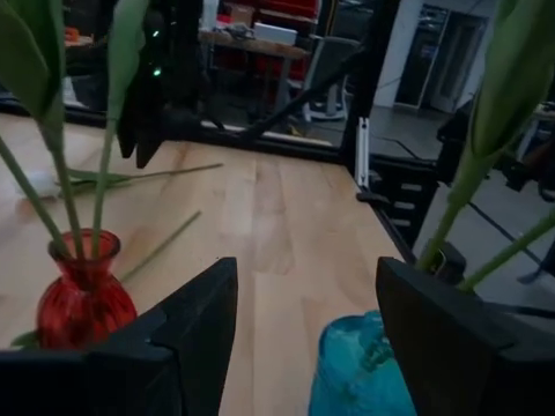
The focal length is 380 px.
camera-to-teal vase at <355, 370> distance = 200 millimetres
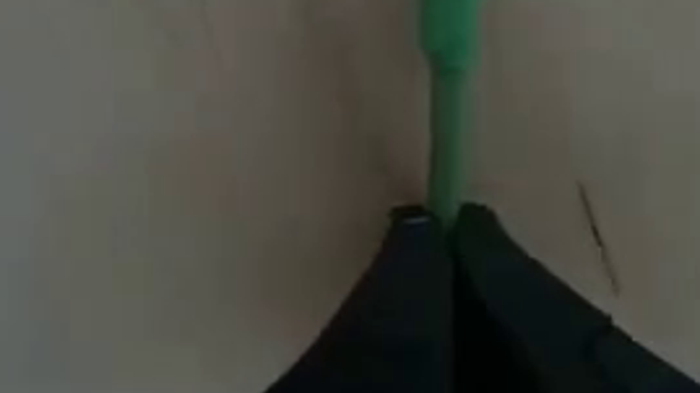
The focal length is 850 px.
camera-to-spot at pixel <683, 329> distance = 110 millimetres
